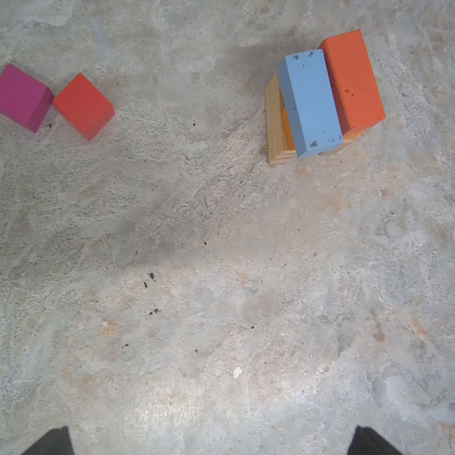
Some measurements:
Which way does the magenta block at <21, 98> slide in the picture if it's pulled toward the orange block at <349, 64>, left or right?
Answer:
right
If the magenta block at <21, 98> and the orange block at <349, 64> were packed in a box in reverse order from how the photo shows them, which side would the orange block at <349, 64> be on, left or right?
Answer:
left
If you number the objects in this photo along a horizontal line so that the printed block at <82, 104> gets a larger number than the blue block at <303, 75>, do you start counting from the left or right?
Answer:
right
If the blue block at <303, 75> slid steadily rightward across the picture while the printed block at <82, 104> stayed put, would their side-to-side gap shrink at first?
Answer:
no
